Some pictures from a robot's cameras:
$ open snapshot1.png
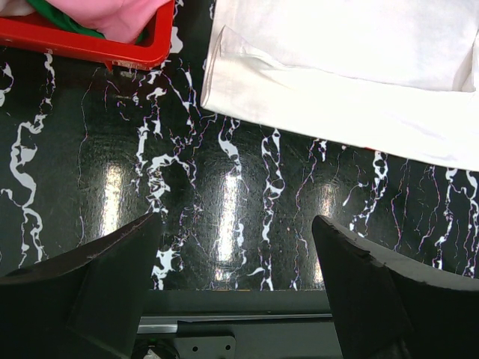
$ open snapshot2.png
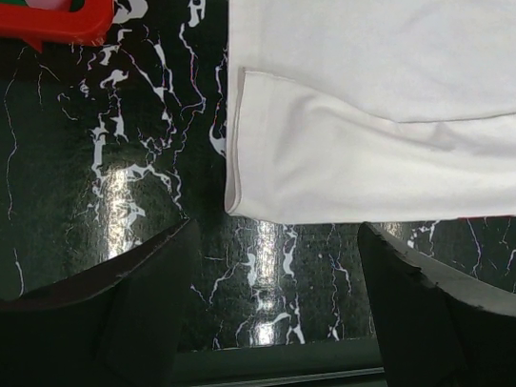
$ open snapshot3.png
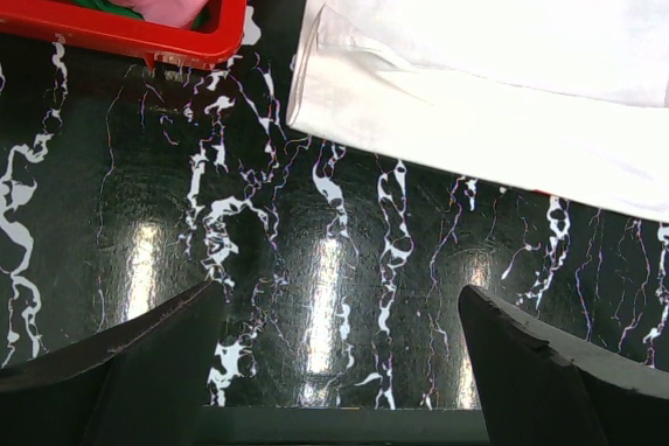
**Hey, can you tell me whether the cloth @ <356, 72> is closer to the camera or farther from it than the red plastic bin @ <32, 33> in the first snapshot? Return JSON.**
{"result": "farther"}

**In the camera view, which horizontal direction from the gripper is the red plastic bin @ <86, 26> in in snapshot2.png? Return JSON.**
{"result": "left"}

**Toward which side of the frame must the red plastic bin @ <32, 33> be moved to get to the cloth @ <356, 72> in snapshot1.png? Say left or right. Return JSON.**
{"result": "right"}

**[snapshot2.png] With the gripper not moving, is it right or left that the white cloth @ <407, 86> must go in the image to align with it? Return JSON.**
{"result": "left"}

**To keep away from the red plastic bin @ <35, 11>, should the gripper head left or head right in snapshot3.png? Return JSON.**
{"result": "right"}

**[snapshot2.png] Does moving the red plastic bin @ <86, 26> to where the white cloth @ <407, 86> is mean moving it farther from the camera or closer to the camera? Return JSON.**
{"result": "farther"}

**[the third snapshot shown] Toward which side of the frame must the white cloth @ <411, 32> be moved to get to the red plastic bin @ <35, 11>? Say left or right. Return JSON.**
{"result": "left"}

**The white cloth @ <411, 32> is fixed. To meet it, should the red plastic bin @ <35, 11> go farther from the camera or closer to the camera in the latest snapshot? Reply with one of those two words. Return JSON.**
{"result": "farther"}

